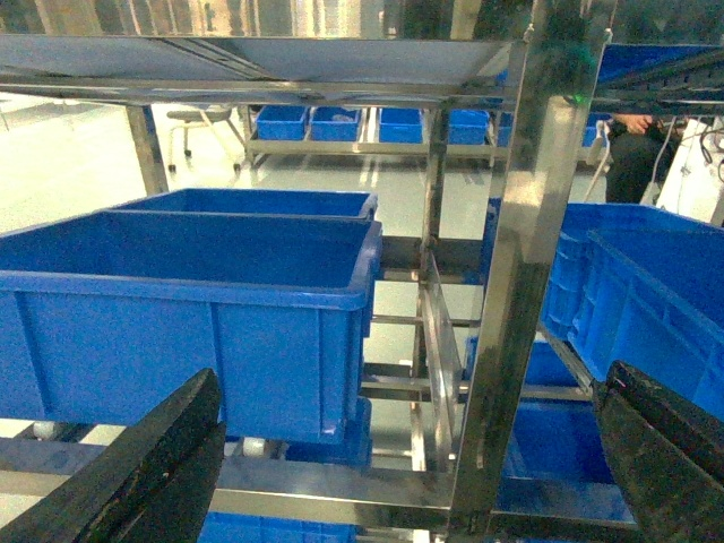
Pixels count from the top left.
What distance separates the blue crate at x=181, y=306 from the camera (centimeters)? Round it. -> About 42cm.
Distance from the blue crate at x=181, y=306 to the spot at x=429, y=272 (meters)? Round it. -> About 0.67m.
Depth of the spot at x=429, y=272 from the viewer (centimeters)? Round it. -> About 102cm.
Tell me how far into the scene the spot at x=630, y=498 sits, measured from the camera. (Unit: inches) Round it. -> About 4in.
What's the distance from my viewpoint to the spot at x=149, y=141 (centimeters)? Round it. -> About 101cm.
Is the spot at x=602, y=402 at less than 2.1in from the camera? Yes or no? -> No.
